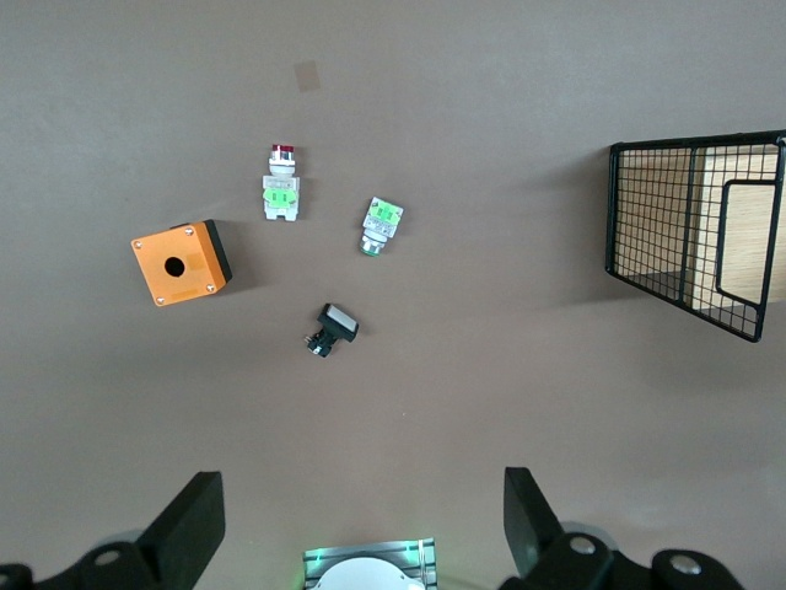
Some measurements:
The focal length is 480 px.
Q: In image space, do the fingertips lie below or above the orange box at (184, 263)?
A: Below.
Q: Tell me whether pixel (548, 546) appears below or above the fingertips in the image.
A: Below.
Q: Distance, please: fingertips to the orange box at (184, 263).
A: 426 mm.
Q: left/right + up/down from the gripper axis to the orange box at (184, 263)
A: Left 220 mm, up 71 mm.
